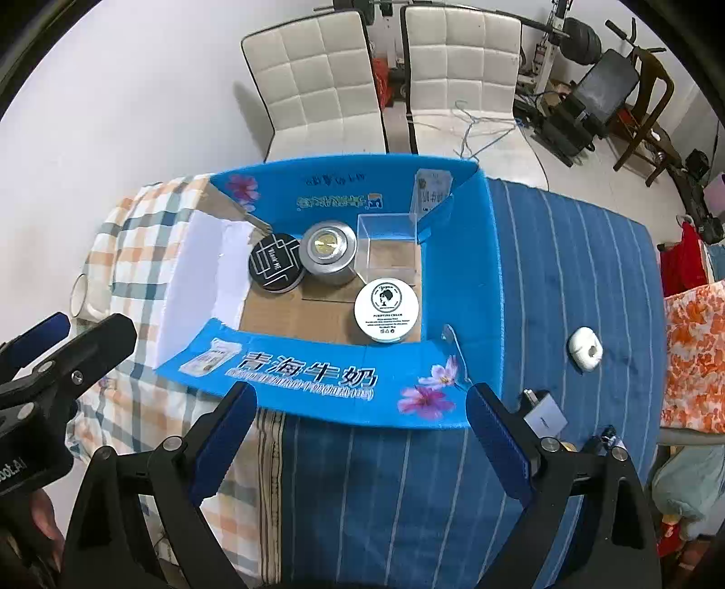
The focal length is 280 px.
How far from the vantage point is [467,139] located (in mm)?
729

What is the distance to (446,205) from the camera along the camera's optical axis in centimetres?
28.7

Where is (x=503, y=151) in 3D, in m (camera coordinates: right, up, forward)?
(0.457, 0.502, 0.701)

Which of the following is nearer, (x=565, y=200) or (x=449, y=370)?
(x=449, y=370)

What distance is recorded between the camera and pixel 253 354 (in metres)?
0.292

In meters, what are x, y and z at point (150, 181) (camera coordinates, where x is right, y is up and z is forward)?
(-0.574, 0.348, 0.547)

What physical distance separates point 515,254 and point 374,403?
0.877 ft

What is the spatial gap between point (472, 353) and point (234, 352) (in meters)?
0.250

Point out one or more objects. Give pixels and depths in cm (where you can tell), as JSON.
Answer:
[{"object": "bench", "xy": [566, 272], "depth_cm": 30.7}, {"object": "clear case", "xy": [392, 249]}, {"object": "flat tin", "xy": [275, 261], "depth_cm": 33.2}, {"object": "cardboard box", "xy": [453, 253], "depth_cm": 27.9}, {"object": "metal tin", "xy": [329, 253], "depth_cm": 30.0}, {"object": "cream jar", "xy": [386, 310], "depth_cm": 28.6}]

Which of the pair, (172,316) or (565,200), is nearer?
(172,316)

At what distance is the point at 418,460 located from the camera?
286 millimetres

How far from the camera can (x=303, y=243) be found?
311mm

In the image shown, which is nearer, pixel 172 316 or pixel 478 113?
pixel 172 316

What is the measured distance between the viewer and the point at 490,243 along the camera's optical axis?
0.730 ft

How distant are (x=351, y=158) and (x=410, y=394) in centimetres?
23.9

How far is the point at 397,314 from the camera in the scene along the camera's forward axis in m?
0.283

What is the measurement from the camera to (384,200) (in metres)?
0.304

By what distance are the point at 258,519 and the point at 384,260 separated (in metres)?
0.394
